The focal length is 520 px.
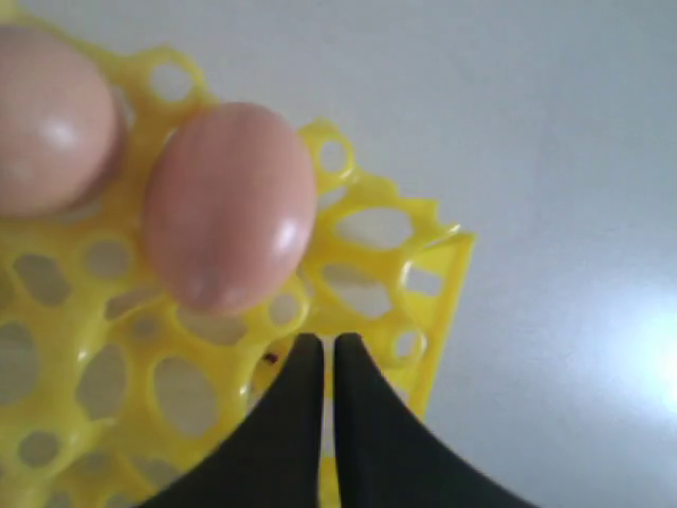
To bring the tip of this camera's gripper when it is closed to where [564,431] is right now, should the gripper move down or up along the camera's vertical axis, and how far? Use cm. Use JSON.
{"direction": "down", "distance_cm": 7.4}

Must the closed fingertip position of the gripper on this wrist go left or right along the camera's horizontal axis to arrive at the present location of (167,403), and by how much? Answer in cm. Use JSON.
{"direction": "left", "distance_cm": 5.8}

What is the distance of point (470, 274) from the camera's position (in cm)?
24.3

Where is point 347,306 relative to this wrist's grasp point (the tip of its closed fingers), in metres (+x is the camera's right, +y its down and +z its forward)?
(0.005, -0.002, 0.087)

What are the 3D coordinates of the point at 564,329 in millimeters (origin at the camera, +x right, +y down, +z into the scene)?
(119, 51, 276)

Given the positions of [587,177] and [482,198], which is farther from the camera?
[587,177]

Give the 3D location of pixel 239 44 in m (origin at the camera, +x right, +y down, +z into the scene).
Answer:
(-0.035, -0.067, 0.187)

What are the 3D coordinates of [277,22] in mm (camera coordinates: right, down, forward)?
(-22, -77, 194)

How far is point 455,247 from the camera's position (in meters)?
0.24

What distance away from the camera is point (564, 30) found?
0.875ft

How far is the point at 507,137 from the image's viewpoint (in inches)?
9.87

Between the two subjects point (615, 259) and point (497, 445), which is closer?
point (497, 445)

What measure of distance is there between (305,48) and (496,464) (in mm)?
212

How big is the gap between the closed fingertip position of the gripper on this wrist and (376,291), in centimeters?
9.9

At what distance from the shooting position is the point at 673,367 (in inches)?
12.71

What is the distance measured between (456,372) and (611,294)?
4.49 inches

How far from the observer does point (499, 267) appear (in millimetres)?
252

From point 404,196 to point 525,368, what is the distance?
0.11 m

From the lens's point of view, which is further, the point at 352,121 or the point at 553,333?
the point at 553,333

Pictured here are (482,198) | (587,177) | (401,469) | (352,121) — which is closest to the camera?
(401,469)

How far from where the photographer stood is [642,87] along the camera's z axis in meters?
0.30

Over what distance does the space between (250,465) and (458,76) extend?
205 mm

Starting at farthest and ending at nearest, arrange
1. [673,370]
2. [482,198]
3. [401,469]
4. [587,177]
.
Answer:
[673,370] > [587,177] > [482,198] > [401,469]

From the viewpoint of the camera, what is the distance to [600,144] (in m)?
0.28

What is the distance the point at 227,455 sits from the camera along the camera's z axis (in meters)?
0.07

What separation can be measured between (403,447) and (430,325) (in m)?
0.16

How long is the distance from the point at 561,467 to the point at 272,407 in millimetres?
253
